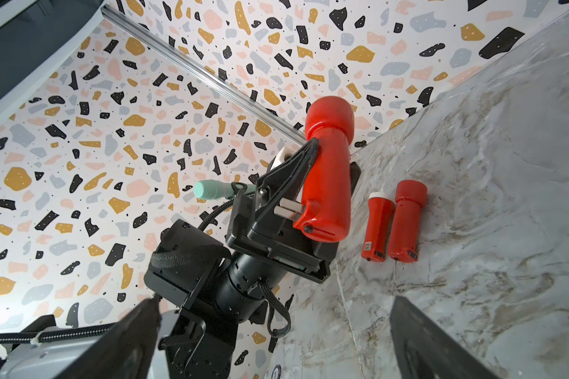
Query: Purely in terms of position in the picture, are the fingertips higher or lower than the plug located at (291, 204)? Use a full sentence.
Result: In the picture, the fingertips appear lower than the plug located at (291, 204).
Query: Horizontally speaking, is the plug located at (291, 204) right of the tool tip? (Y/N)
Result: Y.
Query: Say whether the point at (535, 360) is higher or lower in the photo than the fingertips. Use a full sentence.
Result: The point at (535, 360) is lower in the photo.
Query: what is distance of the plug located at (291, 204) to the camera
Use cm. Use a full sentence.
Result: The estimated depth of the plug located at (291, 204) from the camera is 17.5 centimeters.
